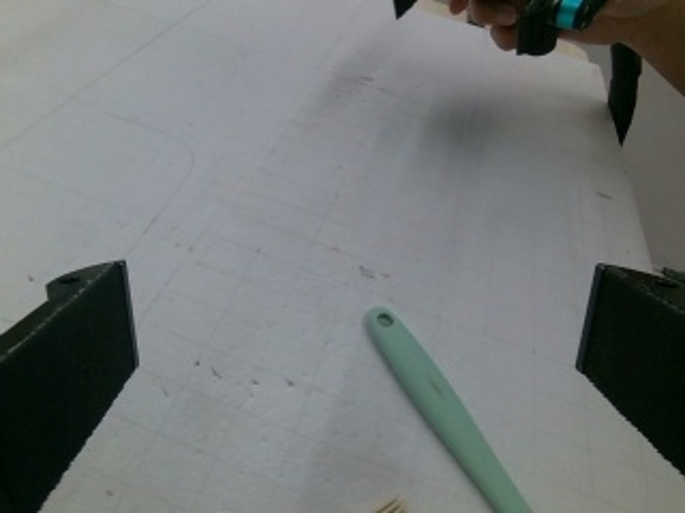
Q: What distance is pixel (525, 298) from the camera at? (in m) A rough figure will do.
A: 0.26 meters
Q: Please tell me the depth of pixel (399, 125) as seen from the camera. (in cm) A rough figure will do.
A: 34 centimeters
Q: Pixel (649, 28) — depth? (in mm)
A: 340 millimeters
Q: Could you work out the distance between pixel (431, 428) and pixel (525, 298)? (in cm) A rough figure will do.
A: 10 centimeters
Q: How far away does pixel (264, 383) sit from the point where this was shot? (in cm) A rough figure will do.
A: 19 centimeters
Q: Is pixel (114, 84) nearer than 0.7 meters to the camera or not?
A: yes
